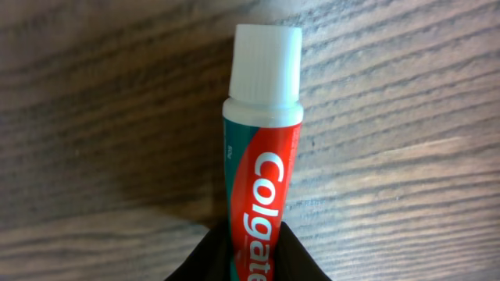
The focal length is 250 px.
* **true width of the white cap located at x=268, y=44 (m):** 0.018
